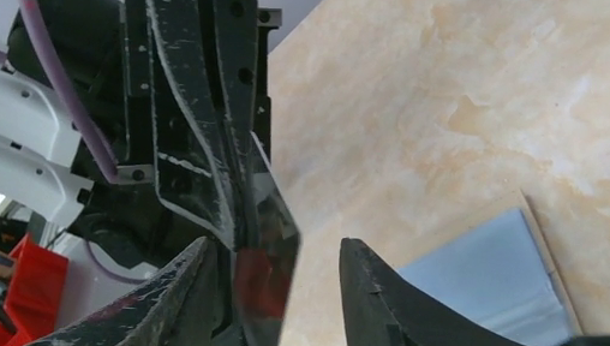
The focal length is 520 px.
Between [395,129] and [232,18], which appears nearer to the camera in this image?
[232,18]

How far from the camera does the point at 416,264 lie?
0.34m

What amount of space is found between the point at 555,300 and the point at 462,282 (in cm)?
5.3

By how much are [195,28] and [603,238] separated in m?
0.23

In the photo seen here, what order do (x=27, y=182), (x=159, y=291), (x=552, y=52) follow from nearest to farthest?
(x=159, y=291) → (x=552, y=52) → (x=27, y=182)

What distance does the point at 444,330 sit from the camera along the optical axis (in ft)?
0.27

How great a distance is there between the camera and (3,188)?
40.6 cm

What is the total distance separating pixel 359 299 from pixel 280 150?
0.45 metres

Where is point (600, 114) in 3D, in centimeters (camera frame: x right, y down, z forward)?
(17.1, -3.4, 30.3)

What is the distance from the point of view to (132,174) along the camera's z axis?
0.853ft

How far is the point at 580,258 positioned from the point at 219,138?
0.20 meters

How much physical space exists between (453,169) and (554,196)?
0.250ft

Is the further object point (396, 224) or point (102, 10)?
point (396, 224)

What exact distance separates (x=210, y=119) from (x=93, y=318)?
0.454 feet

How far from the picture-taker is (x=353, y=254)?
0.13 m

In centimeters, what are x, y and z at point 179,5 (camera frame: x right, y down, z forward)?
(-5.7, -7.5, 23.2)

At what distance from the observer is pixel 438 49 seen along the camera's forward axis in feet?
1.43

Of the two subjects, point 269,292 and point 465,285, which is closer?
point 269,292

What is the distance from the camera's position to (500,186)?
1.079ft

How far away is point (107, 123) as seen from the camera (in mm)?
338

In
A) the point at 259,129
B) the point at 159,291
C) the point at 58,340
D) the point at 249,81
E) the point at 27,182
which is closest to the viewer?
the point at 58,340

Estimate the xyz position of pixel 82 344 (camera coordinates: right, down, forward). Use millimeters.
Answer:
(-32, 25, 74)

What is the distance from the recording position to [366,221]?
0.40m
